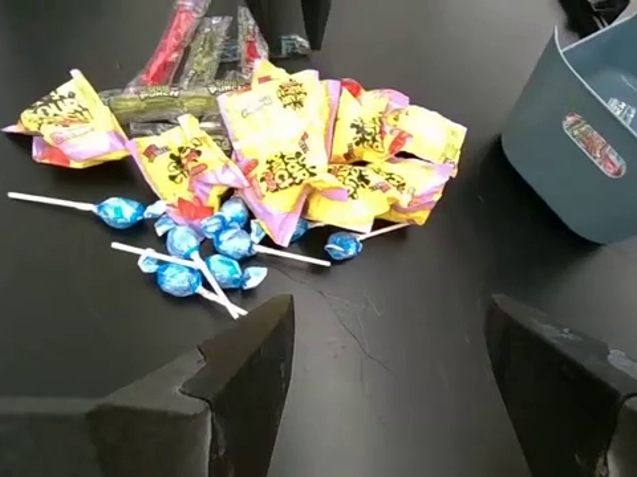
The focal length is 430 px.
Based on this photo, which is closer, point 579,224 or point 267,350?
point 267,350

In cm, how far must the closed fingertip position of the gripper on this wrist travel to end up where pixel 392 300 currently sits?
20.6

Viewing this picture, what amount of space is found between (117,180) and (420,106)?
0.272 metres

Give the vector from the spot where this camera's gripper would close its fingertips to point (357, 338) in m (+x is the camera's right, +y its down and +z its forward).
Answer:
(0.009, 0.049, 0.183)

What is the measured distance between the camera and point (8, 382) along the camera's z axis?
0.783 ft

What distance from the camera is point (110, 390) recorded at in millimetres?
247

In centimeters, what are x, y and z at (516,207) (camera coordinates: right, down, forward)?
(18.0, -2.8, 37.9)

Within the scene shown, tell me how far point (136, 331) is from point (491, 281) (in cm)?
25.9

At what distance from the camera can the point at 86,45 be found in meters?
0.354

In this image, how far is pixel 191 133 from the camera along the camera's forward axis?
0.950 ft

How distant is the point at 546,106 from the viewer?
1.099 feet

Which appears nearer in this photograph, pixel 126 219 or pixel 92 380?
pixel 92 380

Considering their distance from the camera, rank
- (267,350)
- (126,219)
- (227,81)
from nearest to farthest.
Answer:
(267,350)
(126,219)
(227,81)

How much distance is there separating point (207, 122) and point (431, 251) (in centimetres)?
19.7

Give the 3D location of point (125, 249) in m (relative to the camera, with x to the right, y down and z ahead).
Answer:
(-0.123, 0.007, 0.284)

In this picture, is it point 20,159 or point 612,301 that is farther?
point 612,301

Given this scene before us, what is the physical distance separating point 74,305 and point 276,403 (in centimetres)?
22.2

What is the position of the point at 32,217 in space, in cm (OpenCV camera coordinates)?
(-17.9, -1.3, 28.2)

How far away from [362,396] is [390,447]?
0.034 metres

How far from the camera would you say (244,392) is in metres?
0.068

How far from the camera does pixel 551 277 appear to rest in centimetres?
35.2

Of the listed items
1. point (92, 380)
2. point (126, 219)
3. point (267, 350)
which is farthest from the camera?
point (126, 219)

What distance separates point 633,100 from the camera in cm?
47.7

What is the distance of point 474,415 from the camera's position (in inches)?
11.18

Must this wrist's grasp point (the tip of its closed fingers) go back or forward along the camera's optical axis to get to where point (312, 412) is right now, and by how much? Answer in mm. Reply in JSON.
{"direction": "forward", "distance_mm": 155}

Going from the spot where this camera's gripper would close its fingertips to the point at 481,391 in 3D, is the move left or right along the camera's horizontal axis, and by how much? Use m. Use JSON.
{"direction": "right", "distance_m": 0.095}

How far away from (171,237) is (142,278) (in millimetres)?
31
